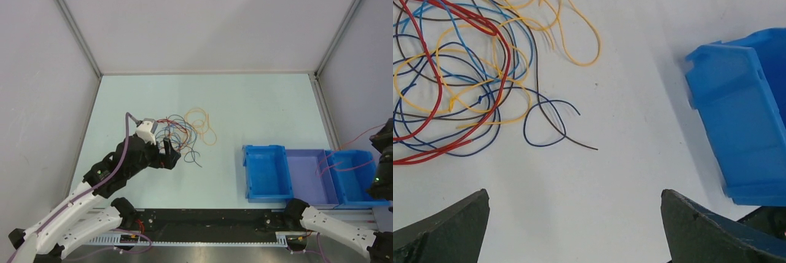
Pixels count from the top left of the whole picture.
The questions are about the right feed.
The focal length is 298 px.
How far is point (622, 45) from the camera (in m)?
0.408
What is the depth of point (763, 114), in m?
0.339
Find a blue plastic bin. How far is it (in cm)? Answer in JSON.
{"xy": [757, 126], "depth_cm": 35.2}
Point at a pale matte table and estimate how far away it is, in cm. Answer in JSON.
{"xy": [621, 203], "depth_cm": 37.1}
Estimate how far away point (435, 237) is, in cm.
9.2
